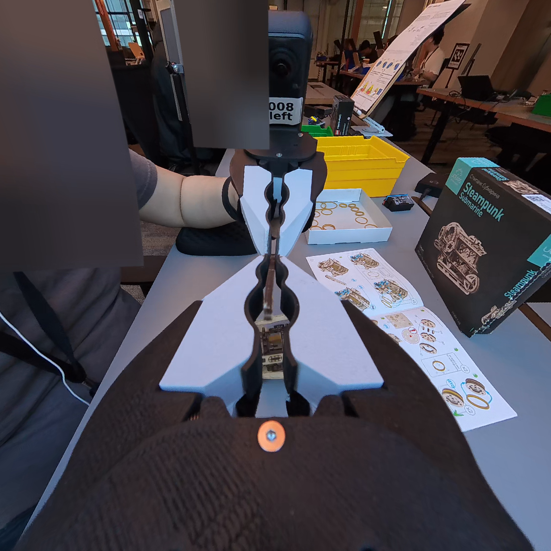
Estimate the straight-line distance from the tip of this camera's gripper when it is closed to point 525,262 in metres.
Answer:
0.27

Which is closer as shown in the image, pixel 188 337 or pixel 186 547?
pixel 186 547

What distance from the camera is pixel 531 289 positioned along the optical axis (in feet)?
0.83

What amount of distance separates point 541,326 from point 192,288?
52.4cm

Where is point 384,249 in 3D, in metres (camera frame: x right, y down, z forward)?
(0.218, -0.052, 0.462)

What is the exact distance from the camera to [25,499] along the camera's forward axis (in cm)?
26.4

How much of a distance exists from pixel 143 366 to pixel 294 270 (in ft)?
0.24

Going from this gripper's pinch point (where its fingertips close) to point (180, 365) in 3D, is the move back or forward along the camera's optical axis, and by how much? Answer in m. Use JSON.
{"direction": "back", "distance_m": 0.084}

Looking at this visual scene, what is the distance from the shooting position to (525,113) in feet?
5.18

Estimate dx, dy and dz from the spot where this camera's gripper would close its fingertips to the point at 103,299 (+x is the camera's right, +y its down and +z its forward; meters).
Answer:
(-0.251, 0.048, 0.186)

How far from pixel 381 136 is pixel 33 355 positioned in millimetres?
1425

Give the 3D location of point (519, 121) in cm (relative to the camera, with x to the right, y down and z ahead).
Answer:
(157.5, -99.6, 149.5)

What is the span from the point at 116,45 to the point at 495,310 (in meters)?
6.66

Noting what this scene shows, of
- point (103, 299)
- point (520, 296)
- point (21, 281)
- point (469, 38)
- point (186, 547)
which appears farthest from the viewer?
point (469, 38)

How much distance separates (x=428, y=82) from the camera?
131.51 inches

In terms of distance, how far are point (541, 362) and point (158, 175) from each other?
63.3 cm

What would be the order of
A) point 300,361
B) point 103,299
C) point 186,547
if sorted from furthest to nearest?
point 103,299
point 300,361
point 186,547

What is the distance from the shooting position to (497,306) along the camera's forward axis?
0.27 metres

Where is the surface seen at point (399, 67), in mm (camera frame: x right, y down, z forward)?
(507, -852, 946)

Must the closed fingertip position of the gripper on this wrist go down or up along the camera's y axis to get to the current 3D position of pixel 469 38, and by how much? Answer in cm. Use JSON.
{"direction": "up", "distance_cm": 486.6}

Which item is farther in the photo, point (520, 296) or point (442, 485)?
point (520, 296)

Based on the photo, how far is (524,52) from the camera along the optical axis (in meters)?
4.98

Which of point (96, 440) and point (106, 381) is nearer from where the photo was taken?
point (96, 440)

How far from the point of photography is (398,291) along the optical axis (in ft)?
1.21

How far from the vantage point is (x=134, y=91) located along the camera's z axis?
42.24 inches

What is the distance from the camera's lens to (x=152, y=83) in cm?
104.7

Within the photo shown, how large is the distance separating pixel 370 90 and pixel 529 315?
1.19 m
